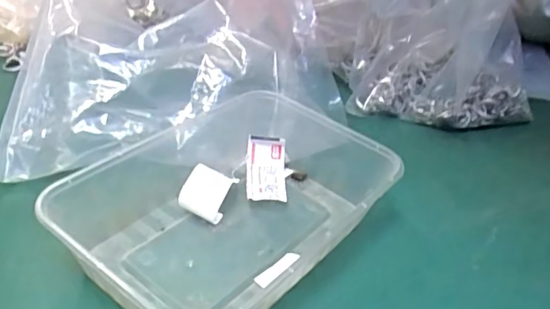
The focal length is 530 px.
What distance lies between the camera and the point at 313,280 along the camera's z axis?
13.56 inches

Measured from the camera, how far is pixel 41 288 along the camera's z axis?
324mm

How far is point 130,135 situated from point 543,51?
0.547 metres

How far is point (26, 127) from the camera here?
411 millimetres

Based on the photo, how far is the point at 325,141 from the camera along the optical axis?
0.444 m

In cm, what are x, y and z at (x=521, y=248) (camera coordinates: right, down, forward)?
(18.0, 6.9, 38.6)

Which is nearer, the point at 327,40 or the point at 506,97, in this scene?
the point at 506,97

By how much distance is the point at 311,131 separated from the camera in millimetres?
438

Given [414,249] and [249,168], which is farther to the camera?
[249,168]

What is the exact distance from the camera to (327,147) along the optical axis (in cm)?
45.1

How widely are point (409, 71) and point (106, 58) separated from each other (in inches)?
11.58

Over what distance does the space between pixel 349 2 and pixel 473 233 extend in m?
0.258

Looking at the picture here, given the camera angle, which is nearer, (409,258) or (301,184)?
(409,258)

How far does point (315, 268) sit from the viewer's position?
1.161ft

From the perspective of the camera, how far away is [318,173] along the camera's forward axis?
438mm

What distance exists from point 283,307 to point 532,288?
17.1 centimetres

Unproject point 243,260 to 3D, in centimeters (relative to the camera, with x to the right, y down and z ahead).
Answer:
(-2.1, 6.9, 34.8)

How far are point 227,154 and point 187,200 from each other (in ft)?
0.266

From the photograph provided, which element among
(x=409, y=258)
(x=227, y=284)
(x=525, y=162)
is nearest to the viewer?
(x=227, y=284)

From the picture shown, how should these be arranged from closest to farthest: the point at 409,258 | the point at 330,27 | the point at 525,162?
the point at 409,258 → the point at 525,162 → the point at 330,27

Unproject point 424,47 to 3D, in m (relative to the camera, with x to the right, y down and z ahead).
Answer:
(0.147, -0.105, 0.520)

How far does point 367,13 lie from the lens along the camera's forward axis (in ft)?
1.748

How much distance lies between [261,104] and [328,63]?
0.163m
